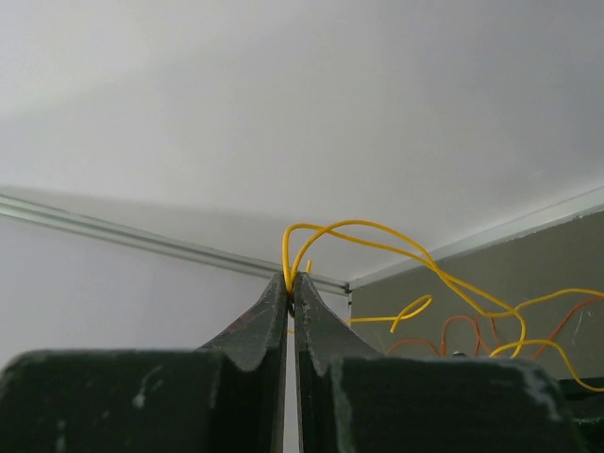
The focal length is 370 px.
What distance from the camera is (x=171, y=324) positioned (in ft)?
2.45

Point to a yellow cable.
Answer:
[377,229]

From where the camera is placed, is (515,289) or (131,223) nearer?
(515,289)

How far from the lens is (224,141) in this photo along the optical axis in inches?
18.31

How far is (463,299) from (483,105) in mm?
337

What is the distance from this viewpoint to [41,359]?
0.109 feet

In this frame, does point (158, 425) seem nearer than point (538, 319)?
Yes

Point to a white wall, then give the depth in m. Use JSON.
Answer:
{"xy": [284, 94], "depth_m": 0.385}

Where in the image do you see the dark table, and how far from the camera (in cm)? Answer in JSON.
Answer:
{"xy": [528, 260], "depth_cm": 51.4}

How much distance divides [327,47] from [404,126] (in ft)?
0.43

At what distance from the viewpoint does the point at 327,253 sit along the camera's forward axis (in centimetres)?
78.1

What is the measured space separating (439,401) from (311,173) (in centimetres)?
49.2

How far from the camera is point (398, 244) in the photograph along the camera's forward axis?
0.70 m

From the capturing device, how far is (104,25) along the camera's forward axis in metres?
0.33

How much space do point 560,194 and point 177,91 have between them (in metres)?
0.50

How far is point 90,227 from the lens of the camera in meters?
0.72

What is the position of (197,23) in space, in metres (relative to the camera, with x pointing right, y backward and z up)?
(-0.090, -0.317, 0.179)

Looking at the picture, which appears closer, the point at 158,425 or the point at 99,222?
the point at 158,425

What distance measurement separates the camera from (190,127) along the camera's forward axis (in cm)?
44.7

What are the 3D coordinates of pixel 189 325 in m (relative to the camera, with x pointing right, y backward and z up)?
(-0.233, -0.764, -0.198)
